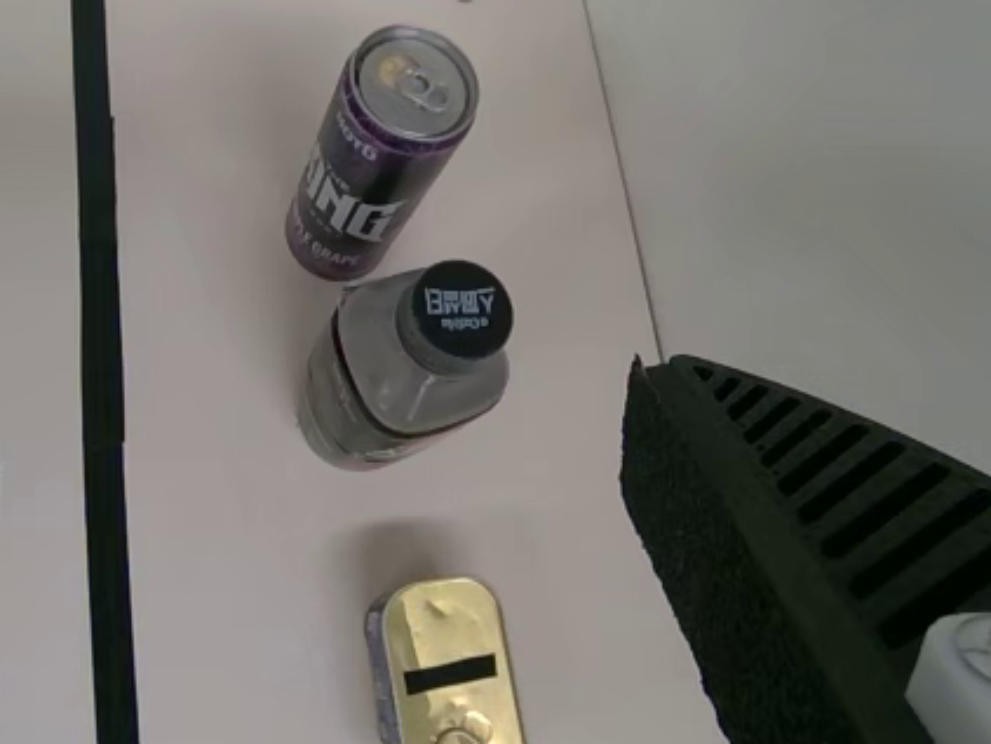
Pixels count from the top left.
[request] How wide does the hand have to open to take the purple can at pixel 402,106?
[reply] Best guess: 5.2 cm.
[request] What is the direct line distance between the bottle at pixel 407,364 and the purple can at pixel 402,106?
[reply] Straight line: 10.5 cm.
